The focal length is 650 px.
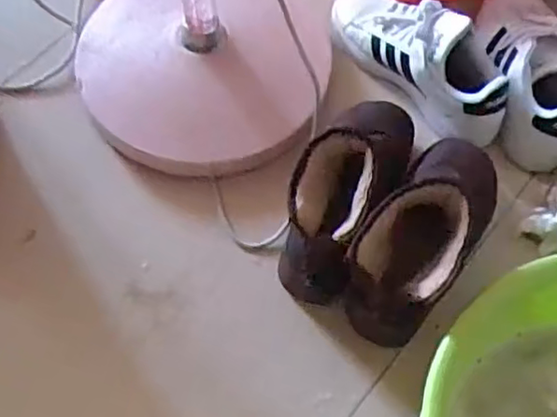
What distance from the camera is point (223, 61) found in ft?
2.751

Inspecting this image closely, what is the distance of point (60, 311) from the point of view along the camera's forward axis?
3.002 ft

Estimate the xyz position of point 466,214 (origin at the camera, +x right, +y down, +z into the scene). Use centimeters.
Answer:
(17.2, 0.6, 59.4)

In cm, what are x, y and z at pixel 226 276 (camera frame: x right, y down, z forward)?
(-6.0, 7.8, 74.1)

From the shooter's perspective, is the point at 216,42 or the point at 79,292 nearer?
the point at 216,42

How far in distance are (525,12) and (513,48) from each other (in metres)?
0.051

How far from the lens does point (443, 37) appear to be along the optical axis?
2.592 feet

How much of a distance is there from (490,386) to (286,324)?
0.733 feet

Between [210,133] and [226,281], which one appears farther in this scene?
[210,133]

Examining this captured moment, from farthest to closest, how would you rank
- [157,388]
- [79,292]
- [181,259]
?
[79,292] > [181,259] > [157,388]

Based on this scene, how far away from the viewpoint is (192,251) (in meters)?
0.751

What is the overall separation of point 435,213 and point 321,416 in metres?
0.254

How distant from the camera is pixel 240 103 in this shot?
2.739ft

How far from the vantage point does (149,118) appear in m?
0.826

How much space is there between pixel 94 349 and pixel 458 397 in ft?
1.799

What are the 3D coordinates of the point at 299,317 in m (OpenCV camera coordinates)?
(0.024, 0.123, 0.725)

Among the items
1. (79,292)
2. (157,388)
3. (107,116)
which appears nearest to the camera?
(157,388)

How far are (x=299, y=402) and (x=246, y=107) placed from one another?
14.64 inches

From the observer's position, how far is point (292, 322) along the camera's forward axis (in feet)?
2.374

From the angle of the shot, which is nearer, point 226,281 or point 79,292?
point 226,281

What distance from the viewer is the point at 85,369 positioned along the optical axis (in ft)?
3.086

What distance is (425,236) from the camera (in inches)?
28.50

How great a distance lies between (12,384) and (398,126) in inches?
23.57
